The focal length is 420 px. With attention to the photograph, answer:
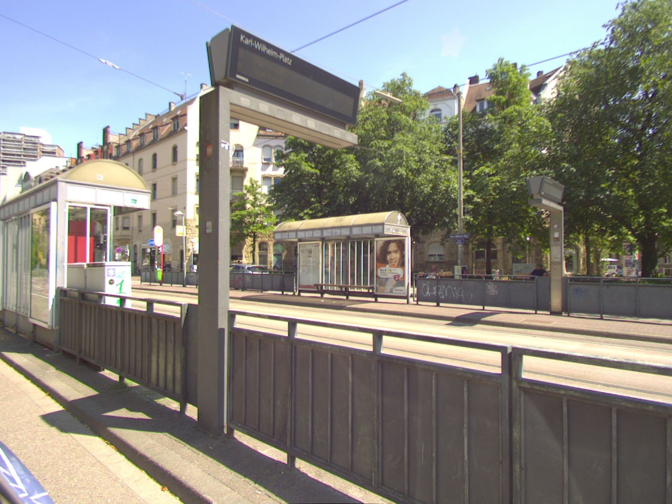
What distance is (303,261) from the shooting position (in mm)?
16632

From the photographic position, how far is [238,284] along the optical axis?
19843 mm

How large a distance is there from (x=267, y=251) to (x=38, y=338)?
3910 cm

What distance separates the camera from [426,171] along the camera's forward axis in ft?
75.0

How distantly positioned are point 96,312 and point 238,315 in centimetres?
708

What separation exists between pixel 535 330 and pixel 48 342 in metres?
8.96

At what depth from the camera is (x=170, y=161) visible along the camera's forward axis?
4650 centimetres

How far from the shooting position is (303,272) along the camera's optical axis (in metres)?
16.6

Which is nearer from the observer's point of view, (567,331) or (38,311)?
(38,311)

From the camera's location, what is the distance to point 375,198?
26517 mm

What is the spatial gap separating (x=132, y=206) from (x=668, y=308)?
35.9ft

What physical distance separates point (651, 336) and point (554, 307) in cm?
290

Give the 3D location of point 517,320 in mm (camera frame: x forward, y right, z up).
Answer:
(9423, 4094, -1503)

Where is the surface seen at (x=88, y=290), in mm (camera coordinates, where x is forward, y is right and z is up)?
(5515, -3251, -489)

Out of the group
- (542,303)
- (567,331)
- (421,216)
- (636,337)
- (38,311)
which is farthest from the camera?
(421,216)

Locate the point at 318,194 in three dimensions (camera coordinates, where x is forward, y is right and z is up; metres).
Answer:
(31.29, -1.31, 4.20)

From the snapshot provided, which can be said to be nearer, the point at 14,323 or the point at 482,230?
the point at 14,323

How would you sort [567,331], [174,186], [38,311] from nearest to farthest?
[38,311] → [567,331] → [174,186]

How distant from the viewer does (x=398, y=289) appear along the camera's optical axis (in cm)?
1355

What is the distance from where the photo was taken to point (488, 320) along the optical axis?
973cm

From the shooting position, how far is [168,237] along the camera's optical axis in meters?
46.5

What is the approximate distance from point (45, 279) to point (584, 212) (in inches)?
825

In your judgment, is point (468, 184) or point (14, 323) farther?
point (468, 184)
